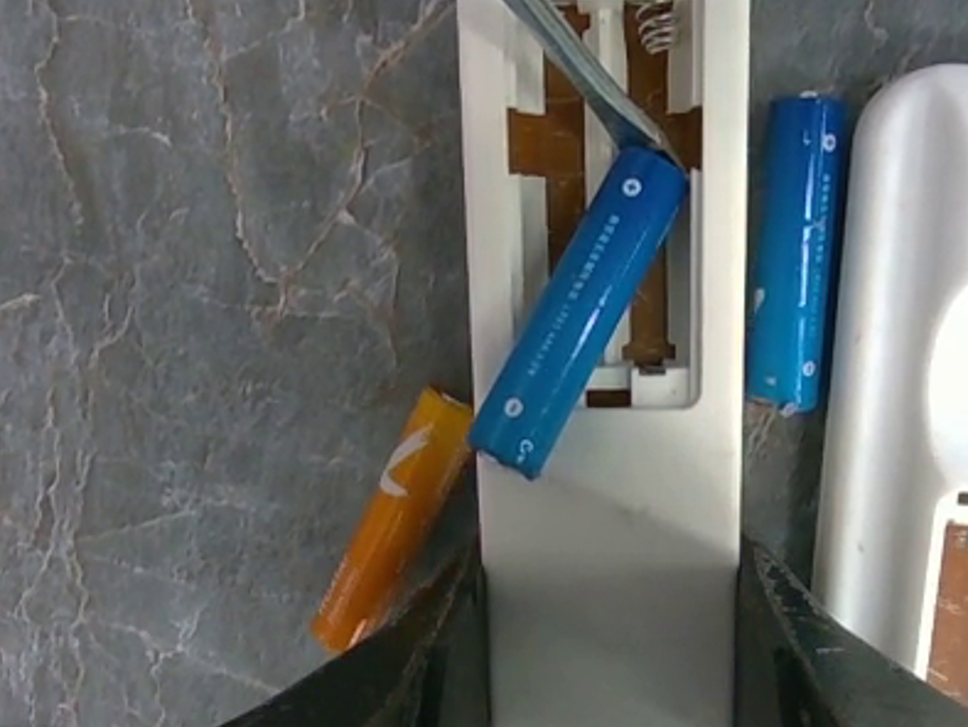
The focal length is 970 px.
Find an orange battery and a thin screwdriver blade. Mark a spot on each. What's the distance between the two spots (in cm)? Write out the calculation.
Orange battery: at (394, 514), depth ≈ 14.2 cm
Thin screwdriver blade: at (576, 57), depth ≈ 11.2 cm
Gap across the image ≈ 6.2 cm
Depth gap = 14.2 - 11.2 = 3.0 cm
Total distance = √(gap across the image² + depth gap²) = √(6.2² + 3.0²) = 6.9 cm
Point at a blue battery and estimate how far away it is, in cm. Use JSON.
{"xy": [581, 308], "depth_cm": 11.8}
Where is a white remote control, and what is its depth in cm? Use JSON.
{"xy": [598, 664], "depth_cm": 13.3}
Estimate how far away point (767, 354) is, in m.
0.136
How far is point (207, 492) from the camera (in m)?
0.149
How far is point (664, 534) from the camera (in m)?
0.129
